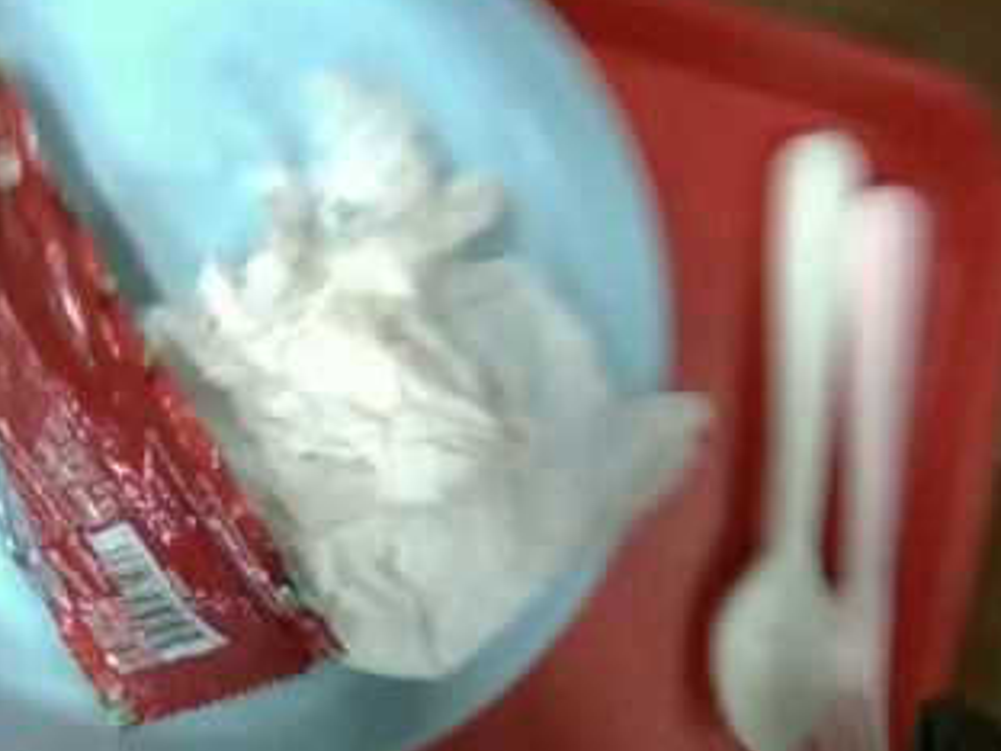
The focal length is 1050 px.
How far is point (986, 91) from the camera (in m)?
0.28
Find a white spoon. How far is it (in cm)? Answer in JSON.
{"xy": [774, 621], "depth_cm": 26.3}
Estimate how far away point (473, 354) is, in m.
0.23
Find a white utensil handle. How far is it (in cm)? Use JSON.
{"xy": [819, 168], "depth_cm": 25.3}
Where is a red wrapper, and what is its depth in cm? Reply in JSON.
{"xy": [184, 621], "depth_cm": 19.8}
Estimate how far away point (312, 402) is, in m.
0.21
